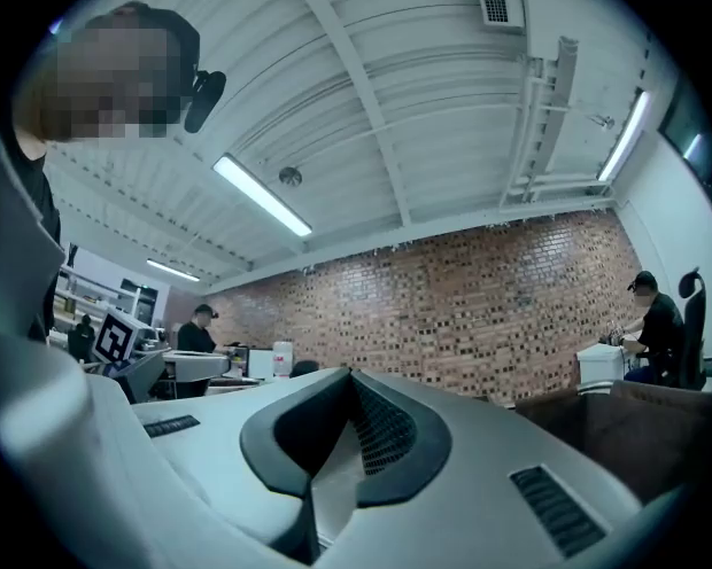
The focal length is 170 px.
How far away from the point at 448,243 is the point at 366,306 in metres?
1.652

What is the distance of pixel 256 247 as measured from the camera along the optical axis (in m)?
3.906

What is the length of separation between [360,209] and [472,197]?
2.049 m

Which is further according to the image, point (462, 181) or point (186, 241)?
point (186, 241)

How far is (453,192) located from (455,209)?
1.270ft

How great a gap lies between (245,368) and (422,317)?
317.0 cm

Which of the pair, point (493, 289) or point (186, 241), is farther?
point (186, 241)

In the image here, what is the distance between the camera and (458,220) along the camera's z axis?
2608 millimetres

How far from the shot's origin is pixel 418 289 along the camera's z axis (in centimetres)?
250.9

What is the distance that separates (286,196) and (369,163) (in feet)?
4.846

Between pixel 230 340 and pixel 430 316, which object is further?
pixel 230 340

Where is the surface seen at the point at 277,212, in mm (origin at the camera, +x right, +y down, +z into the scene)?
(-1060, -982, 2113)

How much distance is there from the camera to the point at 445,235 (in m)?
2.623

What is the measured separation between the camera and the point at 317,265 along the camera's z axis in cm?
345.1

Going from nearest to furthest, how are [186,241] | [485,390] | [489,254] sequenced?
[485,390] → [489,254] → [186,241]

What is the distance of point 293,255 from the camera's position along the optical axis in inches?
156.11

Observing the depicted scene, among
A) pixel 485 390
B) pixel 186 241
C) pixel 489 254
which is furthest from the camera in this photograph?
pixel 186 241

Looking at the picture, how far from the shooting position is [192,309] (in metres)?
5.153

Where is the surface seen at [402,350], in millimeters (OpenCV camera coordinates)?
(656, 922, 2305)

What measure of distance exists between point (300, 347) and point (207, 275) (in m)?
4.878

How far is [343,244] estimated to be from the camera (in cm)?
335.3

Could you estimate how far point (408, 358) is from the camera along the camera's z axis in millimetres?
2238

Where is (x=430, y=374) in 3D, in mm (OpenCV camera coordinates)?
(989, 1185, 2060)
